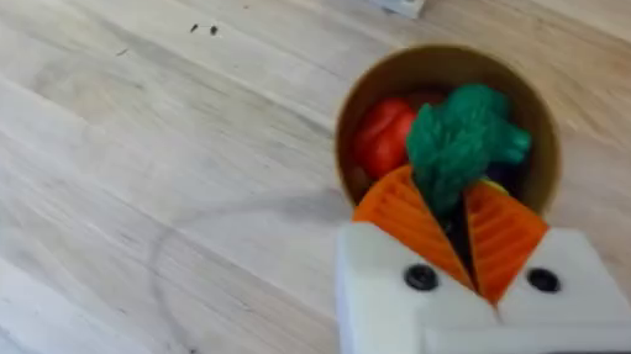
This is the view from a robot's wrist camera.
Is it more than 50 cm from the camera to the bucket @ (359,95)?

No.

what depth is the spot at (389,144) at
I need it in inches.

About 12.4 in.

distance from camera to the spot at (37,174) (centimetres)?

About 40.4 cm.

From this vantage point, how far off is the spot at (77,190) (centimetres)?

About 39.9 cm.

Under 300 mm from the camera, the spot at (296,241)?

No.

